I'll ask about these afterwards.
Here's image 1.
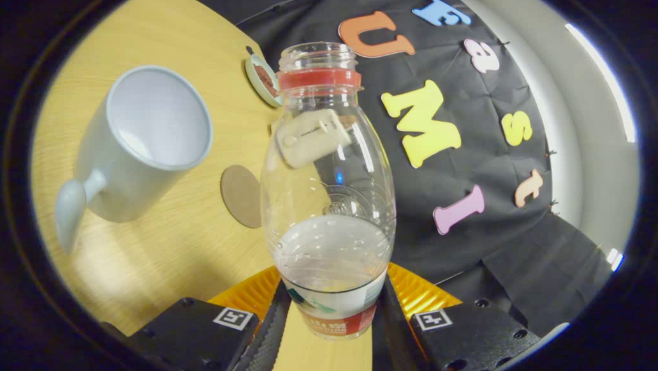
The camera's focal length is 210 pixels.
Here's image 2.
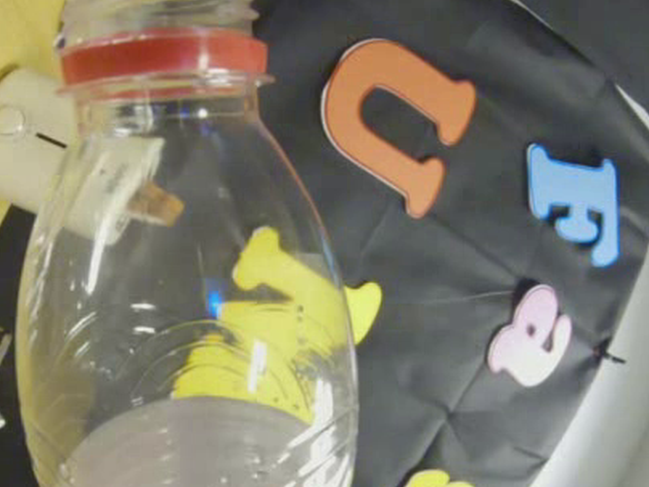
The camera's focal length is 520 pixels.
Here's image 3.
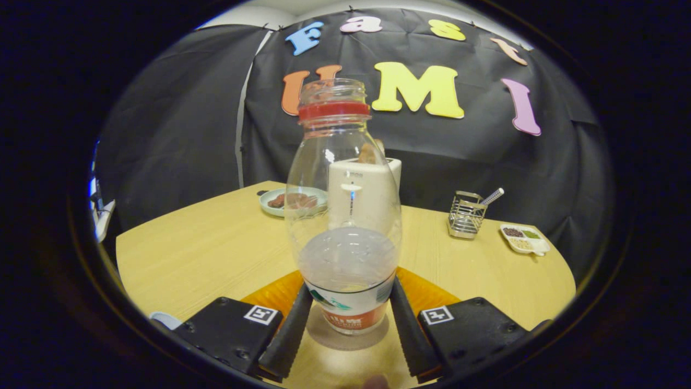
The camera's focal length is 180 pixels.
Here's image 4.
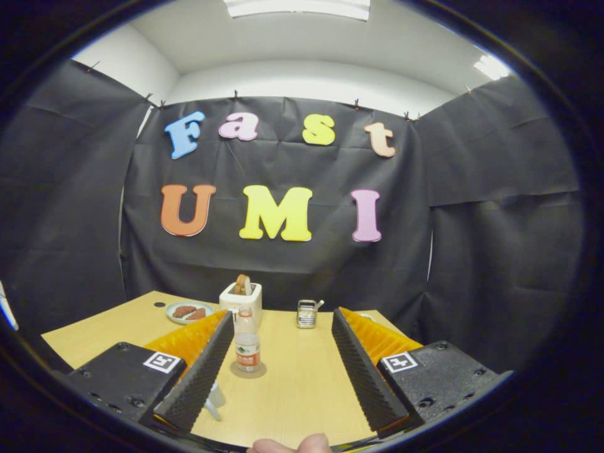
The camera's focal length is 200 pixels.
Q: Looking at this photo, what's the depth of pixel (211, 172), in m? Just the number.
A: 0.949
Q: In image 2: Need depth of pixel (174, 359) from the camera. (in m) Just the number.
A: 0.077
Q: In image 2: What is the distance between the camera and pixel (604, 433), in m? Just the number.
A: 1.104
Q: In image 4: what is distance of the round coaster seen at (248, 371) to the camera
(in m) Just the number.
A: 0.373
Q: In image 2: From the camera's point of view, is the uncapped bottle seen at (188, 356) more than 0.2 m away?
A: no
